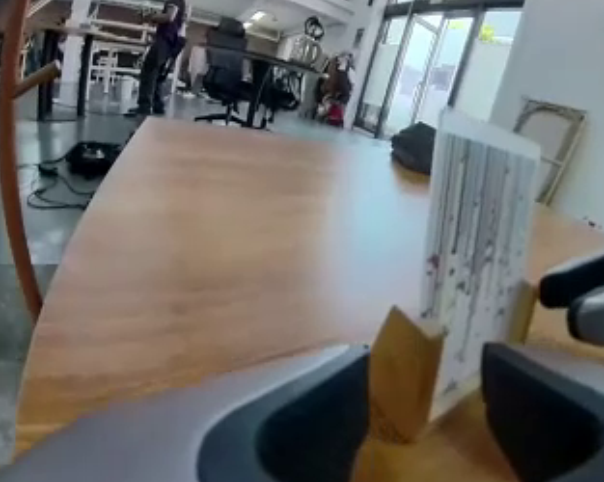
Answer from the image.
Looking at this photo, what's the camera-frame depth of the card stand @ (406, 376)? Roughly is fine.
11 cm
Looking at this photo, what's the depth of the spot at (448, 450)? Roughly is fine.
11 cm
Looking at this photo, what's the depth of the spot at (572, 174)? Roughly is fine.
184 cm
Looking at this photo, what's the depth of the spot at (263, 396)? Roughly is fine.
8 cm
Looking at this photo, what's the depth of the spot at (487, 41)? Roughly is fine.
277 cm
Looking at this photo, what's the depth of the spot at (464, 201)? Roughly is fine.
11 cm
